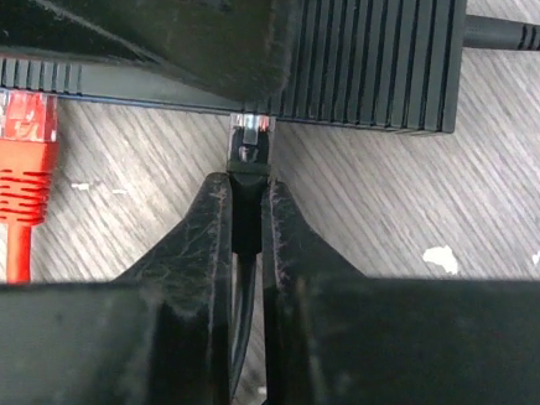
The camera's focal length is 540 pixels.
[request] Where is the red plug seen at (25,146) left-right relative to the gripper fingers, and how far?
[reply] Just about 0.057 m to the left.
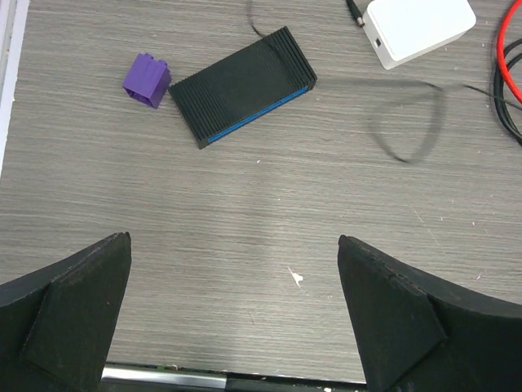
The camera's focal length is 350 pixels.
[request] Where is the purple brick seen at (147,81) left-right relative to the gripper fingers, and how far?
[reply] Just about 0.088 m to the left.
